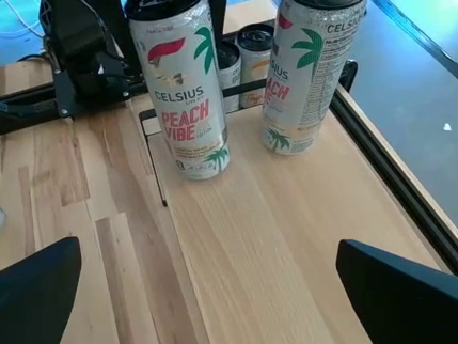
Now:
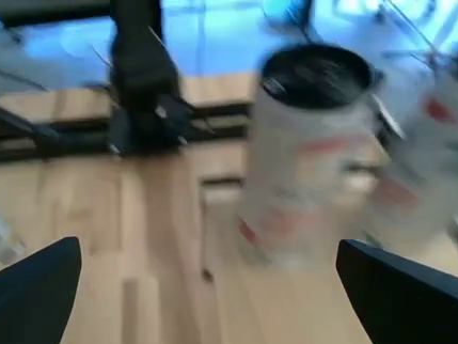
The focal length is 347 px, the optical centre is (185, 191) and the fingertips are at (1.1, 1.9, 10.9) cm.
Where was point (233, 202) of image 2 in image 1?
[160, 127]
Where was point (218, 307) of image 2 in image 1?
[173, 221]
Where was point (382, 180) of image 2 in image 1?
[267, 82]
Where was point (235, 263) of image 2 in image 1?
[182, 183]
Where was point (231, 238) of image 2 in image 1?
[171, 162]
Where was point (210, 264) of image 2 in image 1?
[163, 190]
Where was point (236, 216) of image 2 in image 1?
[165, 139]
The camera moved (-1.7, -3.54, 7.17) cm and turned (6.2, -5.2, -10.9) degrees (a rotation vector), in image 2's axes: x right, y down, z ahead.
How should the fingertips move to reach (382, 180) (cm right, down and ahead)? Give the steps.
Same point in image 1: (267, 82)
Lens distortion: small
Corrected for the turn = (267, 82) rotated by (-6.2, 5.2, 10.9) degrees = (314, 140)
Shift in x = 314 - 382 = -68 px
Pixels from centre = 314 - 185 = 129 px
Depth = (focal length * move right - pixels from centre * move ahead) / shift = (347 * (-1.7) - 129 * 7.17) / (-68) = (-589.9 - 924.93) / (-68) = -1514.83 / (-68) = 22.3 cm
Right of the camera ≈ 12.8 cm
Down from the camera ≈ -0.8 cm
Offset = (right, down, depth) - fingertips = (12.8, -0.8, 22.3) - (1.1, 1.9, 10.9) = (11.7, -2.7, 11.4) cm
Would the fingertips close on that exact spot? no
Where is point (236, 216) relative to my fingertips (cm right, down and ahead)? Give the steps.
Same point in image 1: (165, 139)
Lens distortion: small
Corrected for the turn = (165, 139) rotated by (-6.2, 5.2, 10.9) degrees = (203, 177)
Shift in y = 177 - 216 = -39 px
Pixels from centre = 177 - 191 = -14 px
Depth = (focal length * move down - pixels from centre * move ahead) / shift = (347 * (-3.54) - (-14) * 7.17) / (-39) = (-1228.38 - (-100.38)) / (-39) = -1128 / (-39) = 28.9 cm
Right of the camera = (x - centre x) * depth / focal length = (236 - 185) * 28.9 / 347 = 4.2 cm
Down from the camera = (y - centre y) * depth / focal length = (216 - 191) * 28.9 / 347 = 2.1 cm
Offset = (right, down, depth) - fingertips = (4.2, 2.1, 28.9) - (1.1, 1.9, 10.9) = (3.1, 0.2, 18.0) cm
Would the fingertips close on that exact spot? no
